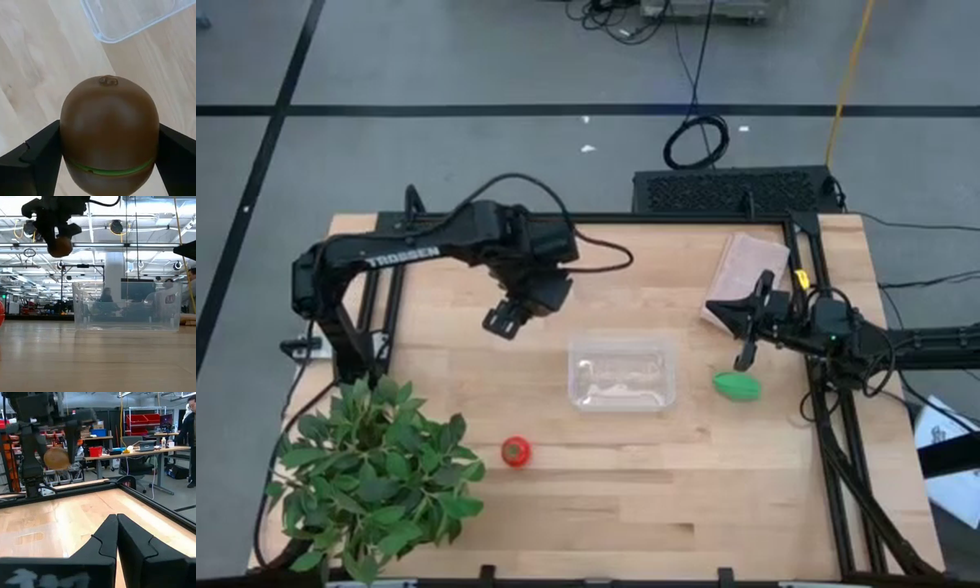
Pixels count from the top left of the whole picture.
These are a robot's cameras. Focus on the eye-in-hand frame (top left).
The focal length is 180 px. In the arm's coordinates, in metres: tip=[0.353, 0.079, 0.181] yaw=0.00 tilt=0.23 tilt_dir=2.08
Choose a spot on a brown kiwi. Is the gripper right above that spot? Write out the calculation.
Brown kiwi: at (109, 128)
Going straight down, the gripper lands at: (109, 130)
Offset right in the picture: about 0.000 m
Offset up in the picture: about 0.012 m
Picture right, in the arm's axes = (cos(yaw), sin(yaw)) = (cos(0.00), sin(0.00)) = (1.000, 0.000)
Picture up, in the arm's axes = (-sin(yaw), cos(yaw)) = (0.000, 1.000)
Move = offset right * picture right + offset up * picture up = 0.000 * (1.000, 0.000) + 0.012 * (0.000, 1.000) = (0.000, 0.012) m
Goal = tip + move = (0.353, 0.079) + (0.000, 0.012) = (0.353, 0.091) m
Distance to move = sqrt(0.000^2 + 0.012^2) = 0.012 m
Lined up (within 0.02 m)? 0.012 < 0.02, so yes
